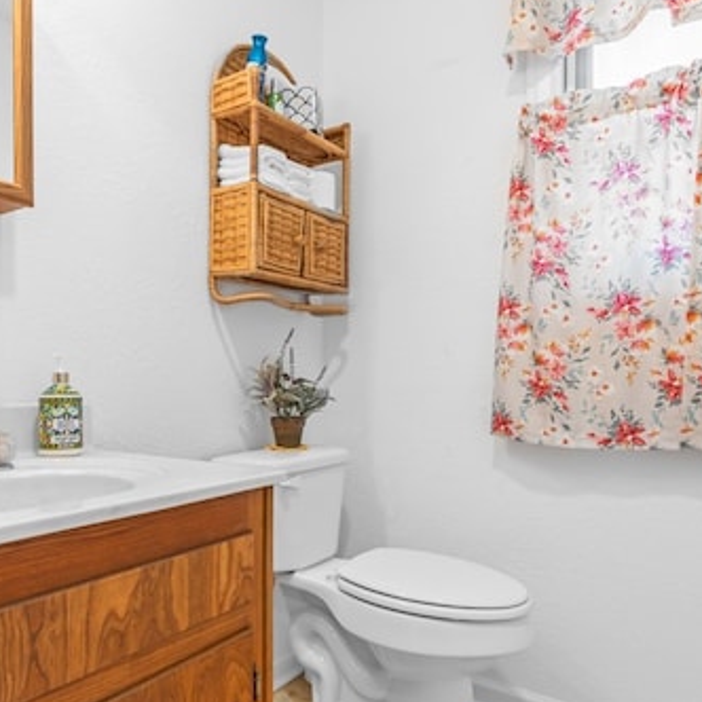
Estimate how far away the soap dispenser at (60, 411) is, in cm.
127.5
